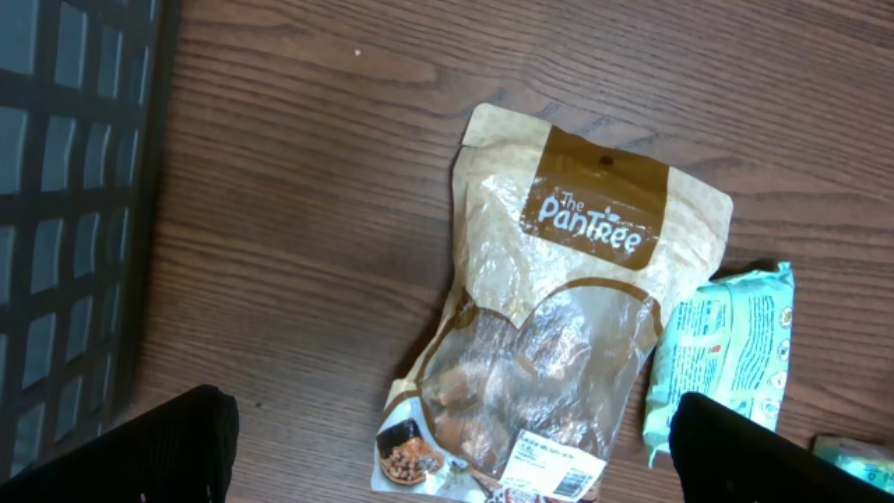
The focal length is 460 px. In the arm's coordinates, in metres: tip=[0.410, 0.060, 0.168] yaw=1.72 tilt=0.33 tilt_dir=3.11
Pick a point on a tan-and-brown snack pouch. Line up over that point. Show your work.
Tan-and-brown snack pouch: at (591, 229)
Going straight down, the gripper lands at: (429, 271)
Gap right in the picture ≈ 0.083 m
Gap up in the picture ≈ 0.028 m
Picture right, in the arm's axes = (cos(yaw), sin(yaw)) = (cos(1.72), sin(1.72)) = (-0.149, 0.989)
Picture up, in the arm's axes = (-sin(yaw), cos(yaw)) = (-0.989, -0.149)
Move = gap right × picture right + gap up × picture up = 0.083 × (-0.149, 0.989) + 0.028 × (-0.989, -0.149) = (-0.040, 0.078) m
New position = tip + move = (0.410, 0.060) + (-0.040, 0.078) = (0.370, 0.138) m
Distance to move = √((-0.040)² + 0.078²) = 0.088 m
Lined up before the move (within 0.02 m)? 0.088 ≥ 0.02, so no
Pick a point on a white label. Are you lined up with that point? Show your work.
White label: at (553, 470)
Going straight down, the gripper lands at: (429, 271)
Gap right in the picture ≈ 0.068 m
Gap up in the picture ≈ -0.104 m
Picture right, in the arm's axes = (cos(yaw), sin(yaw)) = (cos(1.72), sin(1.72)) = (-0.149, 0.989)
Picture up, in the arm's axes = (-sin(yaw), cos(yaw)) = (-0.989, -0.149)
Move = gap right × picture right + gap up × picture up = 0.068 × (-0.149, 0.989) + (-0.104) × (-0.989, -0.149) = (0.093, 0.083) m
New position = tip + move = (0.410, 0.060) + (0.093, 0.083) = (0.503, 0.143) m
Distance to move = √(0.093² + 0.083²) = 0.125 m
Lined up (within 0.02 m)? 0.125 ≥ 0.02, so no
